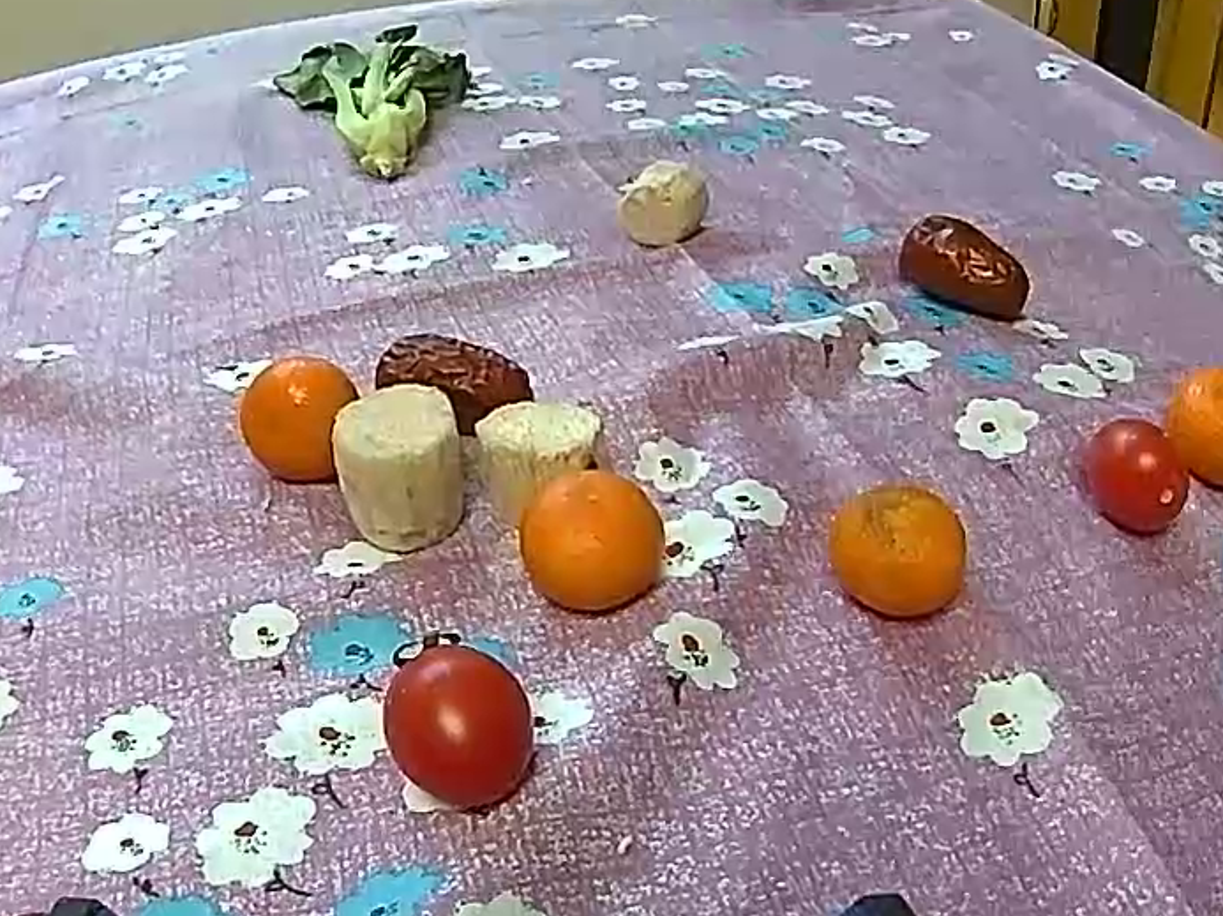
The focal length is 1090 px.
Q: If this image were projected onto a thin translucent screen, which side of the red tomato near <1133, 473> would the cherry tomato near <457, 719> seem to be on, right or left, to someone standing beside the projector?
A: left
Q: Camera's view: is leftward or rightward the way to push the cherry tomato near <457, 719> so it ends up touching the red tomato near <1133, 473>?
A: rightward
